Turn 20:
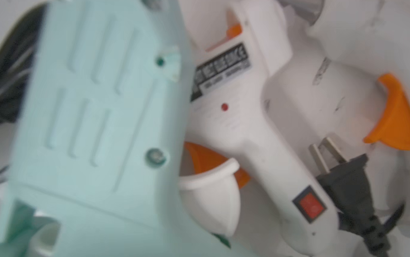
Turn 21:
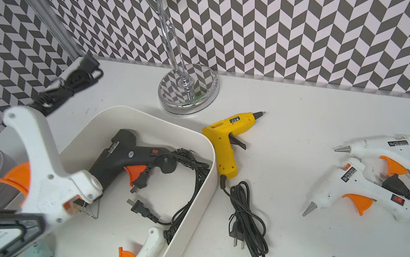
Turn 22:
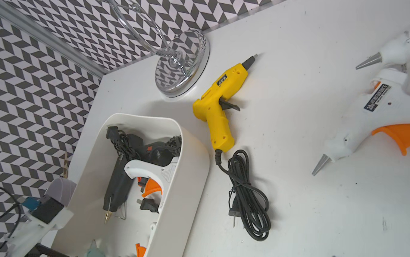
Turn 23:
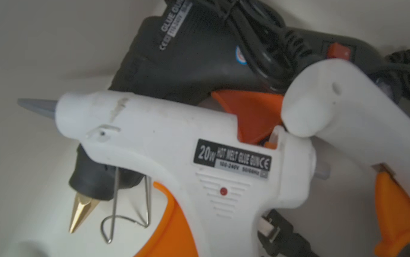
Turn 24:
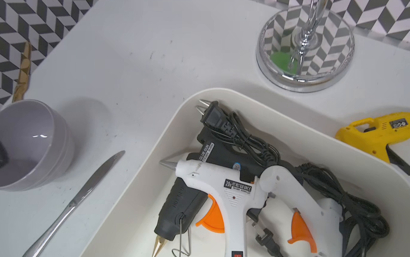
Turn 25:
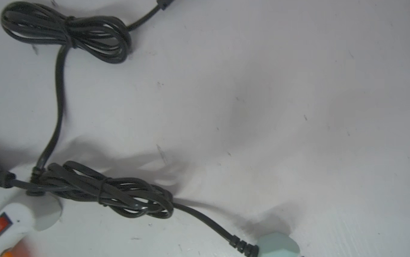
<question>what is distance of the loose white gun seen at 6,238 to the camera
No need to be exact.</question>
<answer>Depth: 141 mm.</answer>
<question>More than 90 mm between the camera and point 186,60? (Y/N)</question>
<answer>Y</answer>
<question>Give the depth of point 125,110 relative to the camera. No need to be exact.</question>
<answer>Looks like 161 mm.</answer>
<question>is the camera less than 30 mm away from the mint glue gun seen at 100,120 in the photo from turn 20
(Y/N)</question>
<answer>N</answer>
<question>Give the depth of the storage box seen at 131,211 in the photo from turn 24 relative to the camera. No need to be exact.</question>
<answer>The camera is 229 mm from the storage box seen at 131,211 in the photo from turn 24.</answer>
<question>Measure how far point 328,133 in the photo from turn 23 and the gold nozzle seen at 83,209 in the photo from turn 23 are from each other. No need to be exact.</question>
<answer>That's roughly 127 mm.</answer>
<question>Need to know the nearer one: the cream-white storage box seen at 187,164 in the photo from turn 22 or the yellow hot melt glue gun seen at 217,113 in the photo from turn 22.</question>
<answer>the cream-white storage box</answer>
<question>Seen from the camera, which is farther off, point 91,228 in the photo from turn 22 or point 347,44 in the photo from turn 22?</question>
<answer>point 91,228 in the photo from turn 22</answer>
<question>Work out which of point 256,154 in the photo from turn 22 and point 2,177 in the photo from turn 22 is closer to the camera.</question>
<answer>It's point 256,154 in the photo from turn 22.</answer>
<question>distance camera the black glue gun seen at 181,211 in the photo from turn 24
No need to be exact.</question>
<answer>Around 223 mm.</answer>
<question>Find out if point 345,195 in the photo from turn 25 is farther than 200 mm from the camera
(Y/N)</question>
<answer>N</answer>
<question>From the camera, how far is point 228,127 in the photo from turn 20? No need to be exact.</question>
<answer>Maybe 85 mm.</answer>
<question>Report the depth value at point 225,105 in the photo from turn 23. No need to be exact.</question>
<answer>I'd say 107 mm.</answer>
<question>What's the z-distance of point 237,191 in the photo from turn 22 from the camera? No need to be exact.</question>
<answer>248 mm.</answer>
